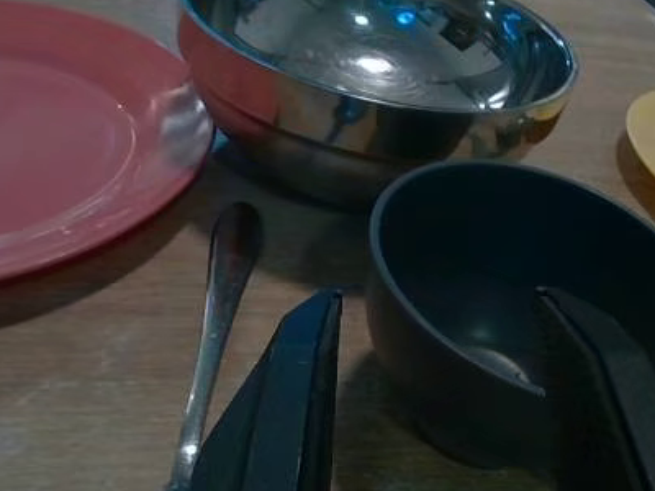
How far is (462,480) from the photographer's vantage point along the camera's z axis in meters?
0.19

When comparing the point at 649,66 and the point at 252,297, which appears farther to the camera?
the point at 649,66

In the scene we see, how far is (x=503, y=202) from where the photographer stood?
22.1 cm

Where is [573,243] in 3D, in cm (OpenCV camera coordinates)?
(8.2, -0.1, 21.7)

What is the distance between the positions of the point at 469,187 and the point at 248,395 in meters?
0.15

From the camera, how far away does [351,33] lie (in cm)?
33.5

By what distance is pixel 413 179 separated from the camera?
7.95 inches

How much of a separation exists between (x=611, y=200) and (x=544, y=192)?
2.1 cm

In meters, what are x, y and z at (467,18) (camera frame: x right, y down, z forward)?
(0.072, -0.116, 0.333)

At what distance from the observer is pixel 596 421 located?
0.08 m

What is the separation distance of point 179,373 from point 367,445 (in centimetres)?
6.1

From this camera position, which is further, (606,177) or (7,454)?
(606,177)

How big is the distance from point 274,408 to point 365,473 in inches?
4.84

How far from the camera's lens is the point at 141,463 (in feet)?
0.60

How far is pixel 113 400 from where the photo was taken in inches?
7.74

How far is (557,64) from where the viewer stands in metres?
0.29

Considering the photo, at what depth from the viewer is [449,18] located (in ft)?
1.10

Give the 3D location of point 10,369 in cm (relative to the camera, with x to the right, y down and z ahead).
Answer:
(-9.2, 3.6, 19.9)

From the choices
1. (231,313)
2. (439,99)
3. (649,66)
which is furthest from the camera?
(649,66)

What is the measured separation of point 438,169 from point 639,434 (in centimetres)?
14.3

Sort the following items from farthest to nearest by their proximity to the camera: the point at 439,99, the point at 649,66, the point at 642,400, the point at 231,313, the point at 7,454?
the point at 649,66 → the point at 439,99 → the point at 231,313 → the point at 7,454 → the point at 642,400

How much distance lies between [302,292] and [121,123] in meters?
0.12

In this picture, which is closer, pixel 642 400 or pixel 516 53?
pixel 642 400
